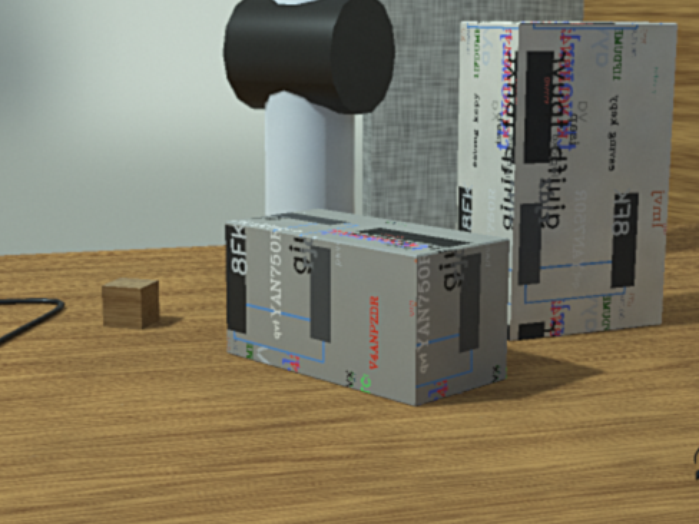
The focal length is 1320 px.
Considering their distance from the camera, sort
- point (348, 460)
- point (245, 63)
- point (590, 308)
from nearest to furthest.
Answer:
point (348, 460) < point (590, 308) < point (245, 63)

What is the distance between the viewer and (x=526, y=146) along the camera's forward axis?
0.689 metres

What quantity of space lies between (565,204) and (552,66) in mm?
73

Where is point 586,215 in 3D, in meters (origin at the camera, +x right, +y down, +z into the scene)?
(0.128, -0.025, 0.711)

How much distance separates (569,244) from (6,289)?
357 millimetres

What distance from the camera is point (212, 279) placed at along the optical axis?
86.7 centimetres

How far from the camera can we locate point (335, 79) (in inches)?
30.17

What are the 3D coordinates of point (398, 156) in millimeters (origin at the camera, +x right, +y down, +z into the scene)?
(64, -136, 1713)

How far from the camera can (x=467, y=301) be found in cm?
60.4

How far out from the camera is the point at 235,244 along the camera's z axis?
66.4 centimetres

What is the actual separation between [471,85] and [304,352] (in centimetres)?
18.7

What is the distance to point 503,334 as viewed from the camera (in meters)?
0.627

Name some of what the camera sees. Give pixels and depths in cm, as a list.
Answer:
- cube (131, 304): 73.0 cm
- box (368, 302): 60.1 cm

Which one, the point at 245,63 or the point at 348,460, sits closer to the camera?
the point at 348,460

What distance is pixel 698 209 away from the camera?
1438 millimetres

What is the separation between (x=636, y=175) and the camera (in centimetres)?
72.0

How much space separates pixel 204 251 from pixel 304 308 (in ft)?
1.143

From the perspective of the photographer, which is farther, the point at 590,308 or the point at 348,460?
the point at 590,308
